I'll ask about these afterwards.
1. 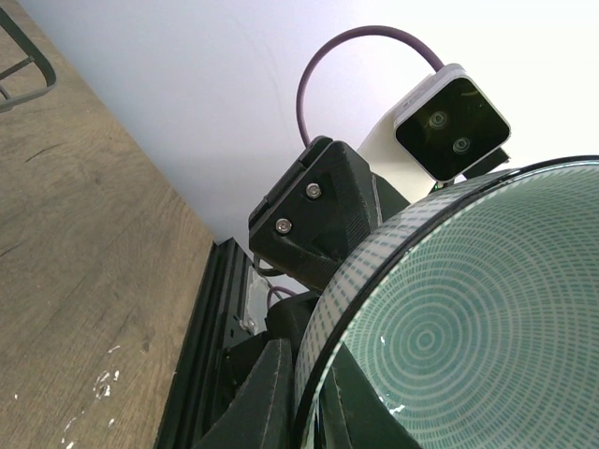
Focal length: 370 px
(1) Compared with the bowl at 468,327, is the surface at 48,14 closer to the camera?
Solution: no
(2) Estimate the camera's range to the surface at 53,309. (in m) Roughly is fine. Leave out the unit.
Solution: 0.30
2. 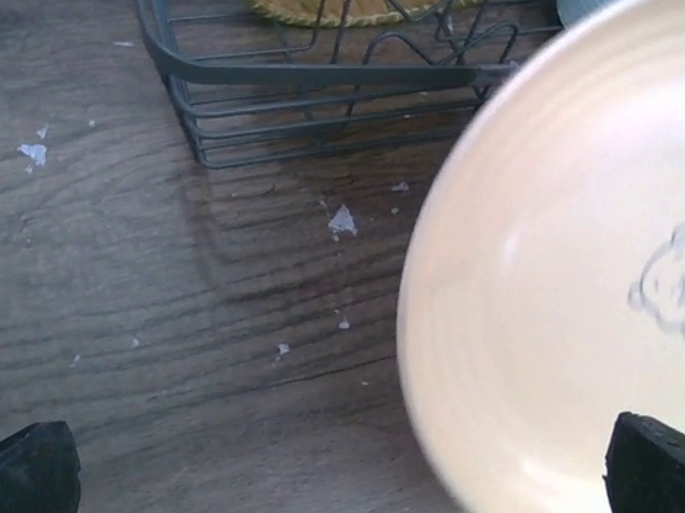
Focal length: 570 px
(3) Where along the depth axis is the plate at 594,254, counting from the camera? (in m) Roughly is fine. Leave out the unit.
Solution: 0.18
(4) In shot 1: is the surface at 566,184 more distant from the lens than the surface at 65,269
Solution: no
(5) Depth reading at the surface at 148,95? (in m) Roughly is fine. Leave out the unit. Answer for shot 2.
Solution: 0.32
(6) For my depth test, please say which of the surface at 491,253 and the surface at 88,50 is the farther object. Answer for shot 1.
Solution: surface at 88,50
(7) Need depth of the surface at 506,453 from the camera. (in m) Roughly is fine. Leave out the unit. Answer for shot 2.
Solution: 0.19
